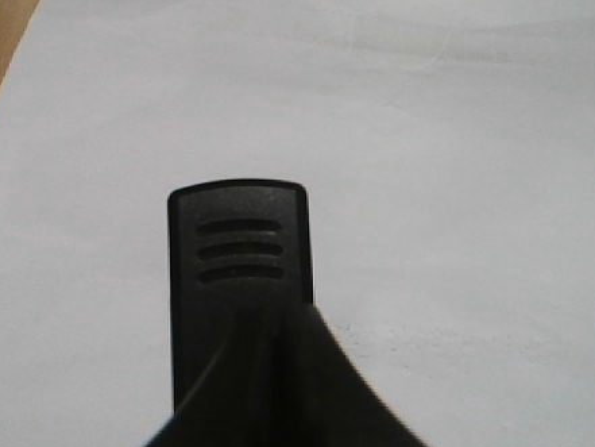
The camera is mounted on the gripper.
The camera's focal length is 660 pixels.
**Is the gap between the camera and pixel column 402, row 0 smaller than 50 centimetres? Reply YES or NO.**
YES.

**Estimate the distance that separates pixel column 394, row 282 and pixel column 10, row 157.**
15.8 centimetres.

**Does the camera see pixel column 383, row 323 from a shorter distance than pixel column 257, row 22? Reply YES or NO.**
YES.

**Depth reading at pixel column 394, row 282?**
23.5 centimetres.

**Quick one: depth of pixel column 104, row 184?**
25.5 centimetres.

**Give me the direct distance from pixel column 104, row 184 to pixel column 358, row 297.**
10.6 centimetres.

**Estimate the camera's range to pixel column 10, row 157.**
26.1 centimetres.

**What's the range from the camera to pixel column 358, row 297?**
23.3 centimetres.

